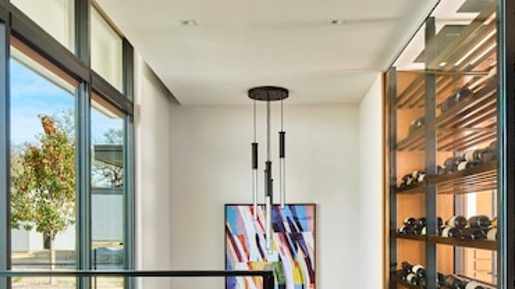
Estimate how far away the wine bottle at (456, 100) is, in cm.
258.8
